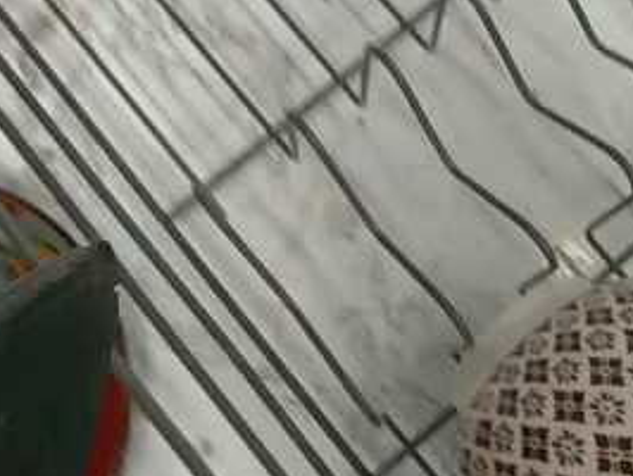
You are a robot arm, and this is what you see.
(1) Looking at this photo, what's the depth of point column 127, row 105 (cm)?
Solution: 34.6cm
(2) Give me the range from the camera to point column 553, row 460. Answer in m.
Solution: 0.208m
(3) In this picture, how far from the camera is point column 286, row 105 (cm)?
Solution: 34.2cm
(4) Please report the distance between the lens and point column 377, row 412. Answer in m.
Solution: 0.325m
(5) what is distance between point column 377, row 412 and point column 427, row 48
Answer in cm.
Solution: 13.2cm
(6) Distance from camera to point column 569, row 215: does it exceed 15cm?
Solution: Yep
